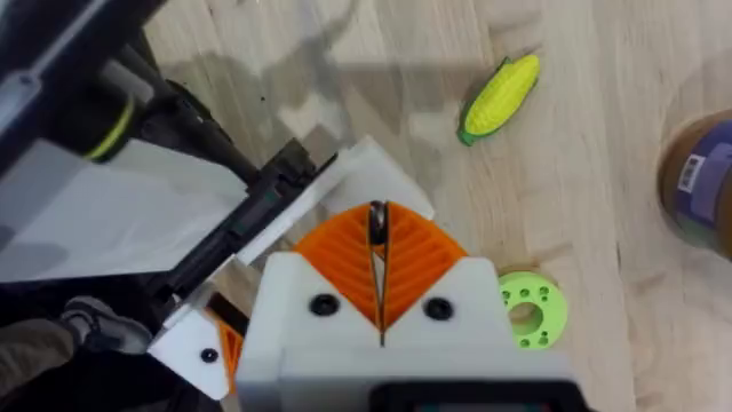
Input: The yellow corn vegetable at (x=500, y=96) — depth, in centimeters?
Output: 35.3
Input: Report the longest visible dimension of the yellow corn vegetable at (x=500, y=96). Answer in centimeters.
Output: 9.5
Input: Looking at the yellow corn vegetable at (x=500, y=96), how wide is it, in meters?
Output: 0.035
